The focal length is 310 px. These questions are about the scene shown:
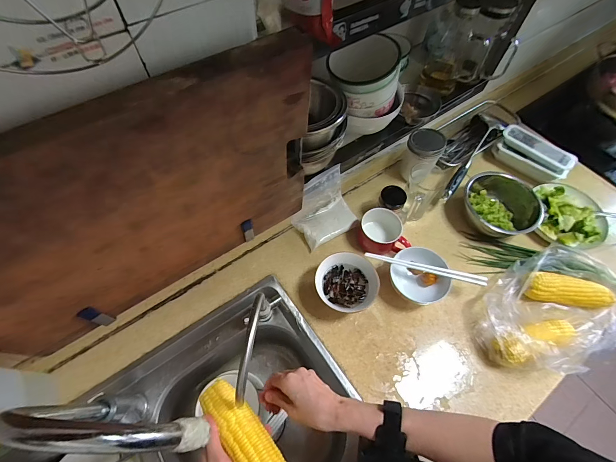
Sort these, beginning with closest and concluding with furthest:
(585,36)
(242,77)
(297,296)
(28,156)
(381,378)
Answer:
(28,156) < (242,77) < (381,378) < (297,296) < (585,36)

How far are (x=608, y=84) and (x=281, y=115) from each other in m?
0.950

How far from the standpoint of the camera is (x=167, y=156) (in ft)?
1.086

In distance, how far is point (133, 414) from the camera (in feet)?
1.680

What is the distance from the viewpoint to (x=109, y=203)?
339mm

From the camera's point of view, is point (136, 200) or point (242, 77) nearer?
point (242, 77)

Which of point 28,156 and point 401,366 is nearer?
point 28,156

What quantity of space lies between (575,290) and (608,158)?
49.5 cm

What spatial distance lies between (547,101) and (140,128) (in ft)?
3.882

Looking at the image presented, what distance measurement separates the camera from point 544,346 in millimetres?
534

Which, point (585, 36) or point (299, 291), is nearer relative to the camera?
point (299, 291)

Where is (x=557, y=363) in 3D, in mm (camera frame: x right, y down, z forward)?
(416, 222, 518)

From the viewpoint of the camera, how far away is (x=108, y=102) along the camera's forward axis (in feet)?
0.898

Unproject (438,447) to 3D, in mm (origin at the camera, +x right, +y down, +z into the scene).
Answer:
(151, 250, 358)

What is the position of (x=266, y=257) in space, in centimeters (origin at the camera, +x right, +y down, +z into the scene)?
(-9.3, 6.1, 70.5)

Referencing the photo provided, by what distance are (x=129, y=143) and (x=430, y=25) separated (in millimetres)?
839

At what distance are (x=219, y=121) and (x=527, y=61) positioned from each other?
1024mm

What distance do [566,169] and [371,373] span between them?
0.678 meters

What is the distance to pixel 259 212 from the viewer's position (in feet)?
1.756

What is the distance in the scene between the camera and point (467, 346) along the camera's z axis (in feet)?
2.047

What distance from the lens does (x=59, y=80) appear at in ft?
0.914

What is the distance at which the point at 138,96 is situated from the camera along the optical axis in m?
0.279

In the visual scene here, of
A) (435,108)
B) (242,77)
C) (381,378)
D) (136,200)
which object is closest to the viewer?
(242,77)
